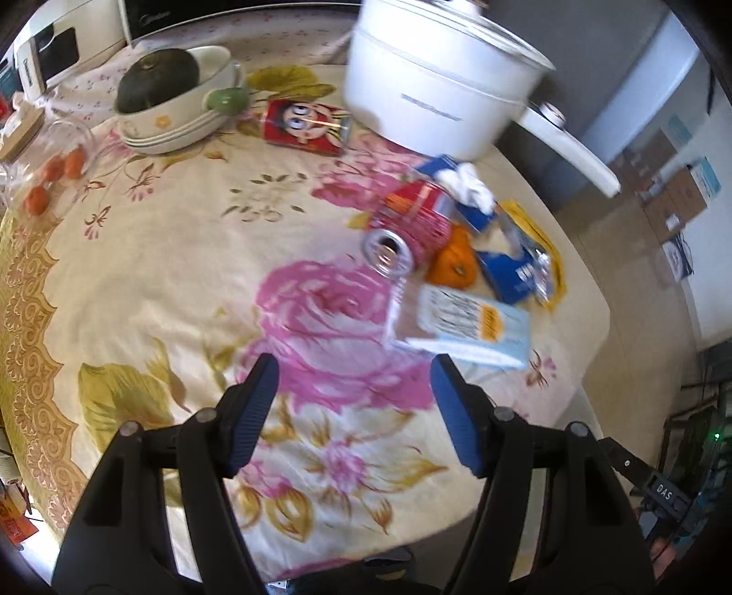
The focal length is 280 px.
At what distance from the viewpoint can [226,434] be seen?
2.57 inches

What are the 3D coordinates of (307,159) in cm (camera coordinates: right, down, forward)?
(-4.8, -13.2, 26.3)

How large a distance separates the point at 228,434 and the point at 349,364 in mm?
135

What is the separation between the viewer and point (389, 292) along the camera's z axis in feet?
0.73

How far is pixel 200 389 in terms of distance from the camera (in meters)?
0.17

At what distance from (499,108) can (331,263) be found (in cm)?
23.3

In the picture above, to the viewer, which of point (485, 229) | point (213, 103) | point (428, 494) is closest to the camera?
point (428, 494)

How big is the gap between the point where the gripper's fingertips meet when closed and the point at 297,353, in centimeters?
7.6

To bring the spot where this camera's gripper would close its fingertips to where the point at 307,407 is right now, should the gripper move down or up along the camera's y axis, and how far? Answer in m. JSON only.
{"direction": "down", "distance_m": 0.048}

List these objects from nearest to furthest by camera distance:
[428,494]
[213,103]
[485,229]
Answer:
[428,494]
[213,103]
[485,229]

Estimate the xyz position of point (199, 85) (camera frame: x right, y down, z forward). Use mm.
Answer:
(-147, -195, 184)

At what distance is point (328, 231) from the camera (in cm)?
23.5

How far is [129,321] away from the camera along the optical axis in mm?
175

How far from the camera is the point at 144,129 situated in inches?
7.45

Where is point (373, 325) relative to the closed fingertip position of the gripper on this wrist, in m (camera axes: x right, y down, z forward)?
(0.015, -0.008, 0.080)

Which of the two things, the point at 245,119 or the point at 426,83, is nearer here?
the point at 426,83

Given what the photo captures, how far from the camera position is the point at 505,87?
185 millimetres

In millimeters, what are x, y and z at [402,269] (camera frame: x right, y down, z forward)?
(36, -15, 203)

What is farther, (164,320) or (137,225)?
(137,225)

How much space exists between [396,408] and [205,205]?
0.778 ft

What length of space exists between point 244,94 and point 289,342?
0.23 meters

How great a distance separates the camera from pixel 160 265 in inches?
7.77

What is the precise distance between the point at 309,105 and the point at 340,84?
0.536 feet

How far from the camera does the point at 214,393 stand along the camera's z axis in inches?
6.81

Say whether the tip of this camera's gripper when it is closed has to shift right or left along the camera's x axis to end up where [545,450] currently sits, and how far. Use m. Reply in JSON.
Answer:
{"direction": "right", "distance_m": 0.055}

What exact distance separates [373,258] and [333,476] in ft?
0.54
